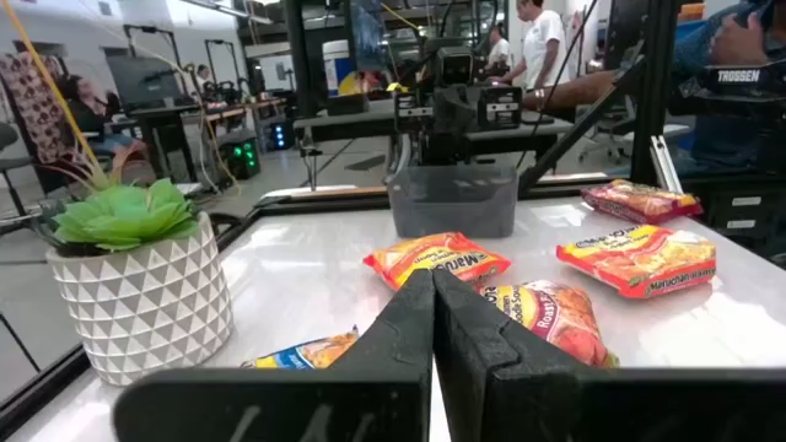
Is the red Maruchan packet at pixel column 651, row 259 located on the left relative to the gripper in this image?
no
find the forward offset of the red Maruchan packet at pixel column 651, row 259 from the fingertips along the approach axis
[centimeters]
28.0
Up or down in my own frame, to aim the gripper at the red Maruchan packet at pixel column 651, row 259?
down
